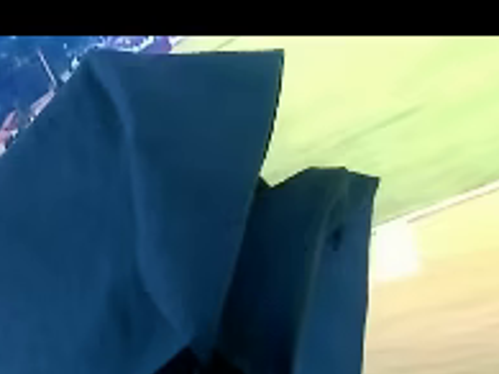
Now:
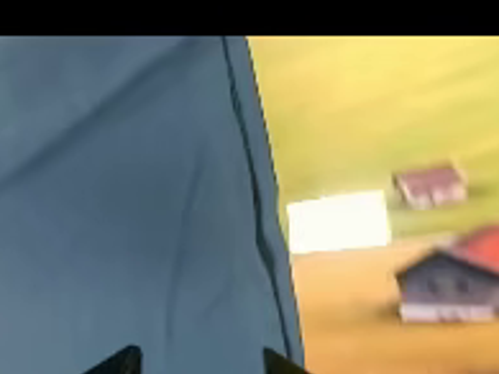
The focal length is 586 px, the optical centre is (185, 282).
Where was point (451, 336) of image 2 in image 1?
out of view
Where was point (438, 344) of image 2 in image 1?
out of view
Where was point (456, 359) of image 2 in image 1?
out of view
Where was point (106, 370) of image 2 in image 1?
on the gripper
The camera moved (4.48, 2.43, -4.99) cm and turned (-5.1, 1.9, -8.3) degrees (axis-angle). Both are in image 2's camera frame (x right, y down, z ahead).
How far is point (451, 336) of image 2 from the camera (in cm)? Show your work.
Match in image 1: out of view, so can't triangulate
Depth by eye ≈ 30.8 cm
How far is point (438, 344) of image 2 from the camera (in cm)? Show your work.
Match in image 1: out of view, so can't triangulate
Depth by eye ≈ 31.2 cm
